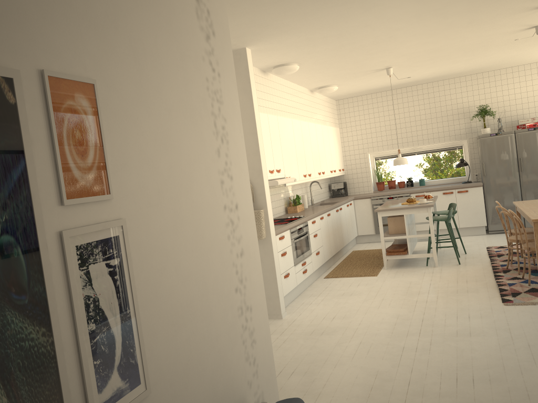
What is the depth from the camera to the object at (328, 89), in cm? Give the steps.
Edges: (316, 91), (338, 87)
Real size parallel to the image plane ~ 37.8 cm
Apparent size = sqrt((338 - 316)**2 + (91 - 87)**2) = 22 px
Focal length ~ 470 px
Distance = focal length * real size / apparent size = 470 * 37.8 / 22 = 807.5 cm
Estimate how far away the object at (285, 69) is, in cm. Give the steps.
Edges: (272, 72), (299, 66)
Real size parallel to the image plane ~ 35.6 cm
Apparent size = sqrt((299 - 272)**2 + (72 - 66)**2) = 28 px
Distance = focal length * real size / apparent size = 470 * 35.6 / 28 = 597.6 cm
